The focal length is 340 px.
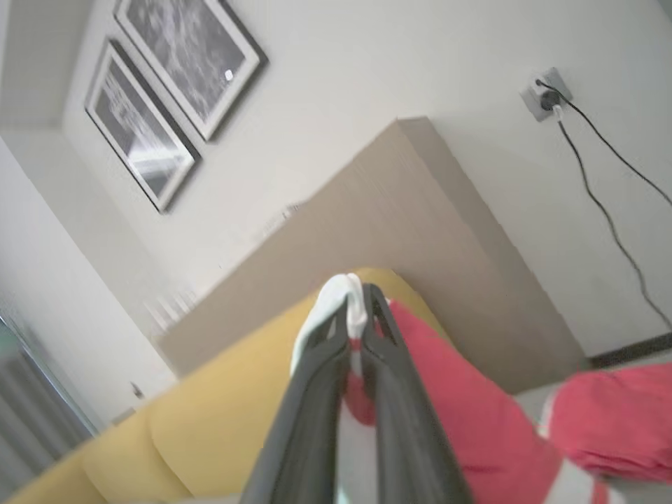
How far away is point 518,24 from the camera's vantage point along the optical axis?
2.564ft

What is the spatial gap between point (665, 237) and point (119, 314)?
1990mm

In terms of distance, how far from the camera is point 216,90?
1.261m

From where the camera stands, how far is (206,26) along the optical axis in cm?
119.9

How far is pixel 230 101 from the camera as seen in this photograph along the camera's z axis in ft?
4.080

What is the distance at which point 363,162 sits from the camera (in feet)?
2.587

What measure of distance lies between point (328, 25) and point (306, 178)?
1.478 feet

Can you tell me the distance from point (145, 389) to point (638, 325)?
81.91 inches

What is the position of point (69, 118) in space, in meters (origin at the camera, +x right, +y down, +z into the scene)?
(-1.324, -0.664, 1.741)

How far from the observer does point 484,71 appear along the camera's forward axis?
845 mm

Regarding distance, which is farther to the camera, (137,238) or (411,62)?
(137,238)

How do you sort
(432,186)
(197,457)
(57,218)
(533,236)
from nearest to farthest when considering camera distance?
(432,186), (533,236), (197,457), (57,218)

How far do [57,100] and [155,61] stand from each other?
0.731 metres

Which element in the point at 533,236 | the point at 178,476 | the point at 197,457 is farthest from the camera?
the point at 178,476

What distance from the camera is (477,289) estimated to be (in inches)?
29.16

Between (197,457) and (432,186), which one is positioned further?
(197,457)

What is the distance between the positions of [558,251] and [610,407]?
0.629 m

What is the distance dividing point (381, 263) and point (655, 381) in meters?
0.563

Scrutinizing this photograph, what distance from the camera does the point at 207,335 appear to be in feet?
4.311

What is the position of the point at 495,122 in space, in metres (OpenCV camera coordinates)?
(0.409, -0.333, 0.863)

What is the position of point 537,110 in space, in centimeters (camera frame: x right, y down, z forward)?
(49.1, -34.5, 81.4)

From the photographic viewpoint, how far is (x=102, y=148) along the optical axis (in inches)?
66.42

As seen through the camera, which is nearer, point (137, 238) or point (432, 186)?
point (432, 186)
